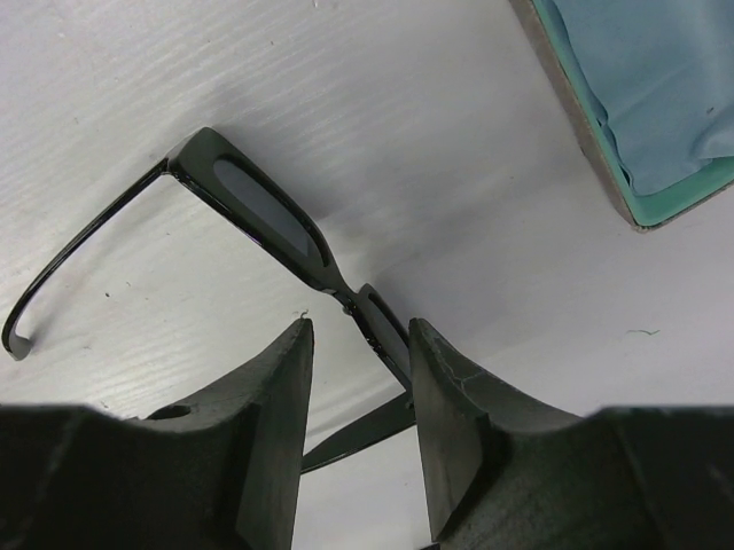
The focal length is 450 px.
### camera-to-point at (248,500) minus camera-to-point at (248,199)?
-7.1 cm

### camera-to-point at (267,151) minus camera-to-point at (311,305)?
-3.9 cm

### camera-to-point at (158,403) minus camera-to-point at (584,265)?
3.4 cm

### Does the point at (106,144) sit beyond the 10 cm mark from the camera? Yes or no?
yes

